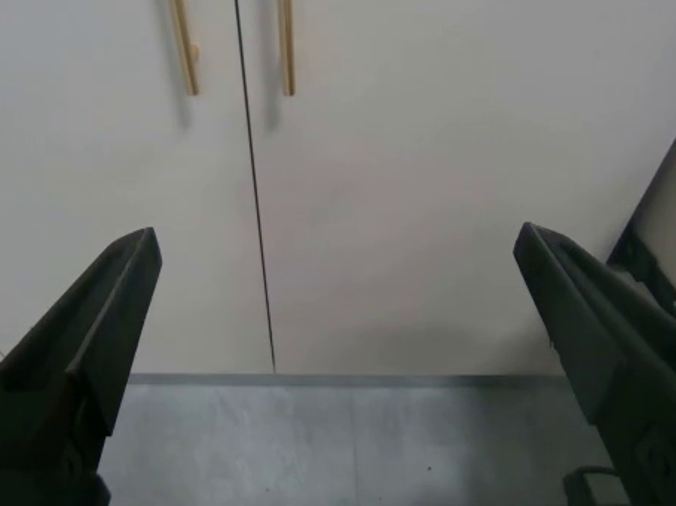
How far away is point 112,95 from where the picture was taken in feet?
1.388

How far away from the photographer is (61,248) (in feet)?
1.765

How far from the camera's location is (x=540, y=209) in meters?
0.543

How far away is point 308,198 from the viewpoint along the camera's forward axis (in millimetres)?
513

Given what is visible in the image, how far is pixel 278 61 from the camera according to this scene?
413 mm

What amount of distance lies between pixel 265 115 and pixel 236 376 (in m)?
0.524

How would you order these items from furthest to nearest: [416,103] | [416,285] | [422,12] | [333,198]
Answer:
1. [416,285]
2. [333,198]
3. [416,103]
4. [422,12]

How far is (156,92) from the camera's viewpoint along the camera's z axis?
424mm

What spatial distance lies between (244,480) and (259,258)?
384 millimetres

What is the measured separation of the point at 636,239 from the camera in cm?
57.8

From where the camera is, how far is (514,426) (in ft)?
2.673

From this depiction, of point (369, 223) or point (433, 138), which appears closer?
point (433, 138)

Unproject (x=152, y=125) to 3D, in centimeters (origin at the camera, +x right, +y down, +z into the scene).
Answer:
(-17.4, -12.0, 44.6)

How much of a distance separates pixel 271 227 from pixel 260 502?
43.7 cm

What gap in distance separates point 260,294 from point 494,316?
12.25 inches

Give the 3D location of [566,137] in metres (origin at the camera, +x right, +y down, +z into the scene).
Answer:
(0.219, -0.111, 0.483)

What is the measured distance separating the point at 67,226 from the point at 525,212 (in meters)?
0.503

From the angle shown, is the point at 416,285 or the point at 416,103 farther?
the point at 416,285

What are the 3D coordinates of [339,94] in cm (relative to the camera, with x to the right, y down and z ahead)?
(0.0, -14.2, 43.7)

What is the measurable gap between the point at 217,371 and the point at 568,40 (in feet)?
1.968

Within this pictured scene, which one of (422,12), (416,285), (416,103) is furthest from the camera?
(416,285)

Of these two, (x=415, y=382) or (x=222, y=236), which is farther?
(x=415, y=382)

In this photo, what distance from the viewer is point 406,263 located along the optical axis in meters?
0.586
